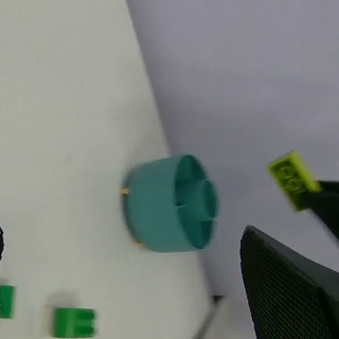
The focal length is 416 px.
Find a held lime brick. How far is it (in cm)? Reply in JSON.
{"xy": [292, 178], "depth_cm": 46.6}
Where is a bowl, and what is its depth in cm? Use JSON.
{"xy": [168, 202], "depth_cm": 58.3}
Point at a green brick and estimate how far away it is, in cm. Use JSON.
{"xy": [74, 323], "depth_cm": 45.8}
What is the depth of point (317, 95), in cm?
68.3
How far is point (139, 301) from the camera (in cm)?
60.3
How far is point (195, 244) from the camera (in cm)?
61.4
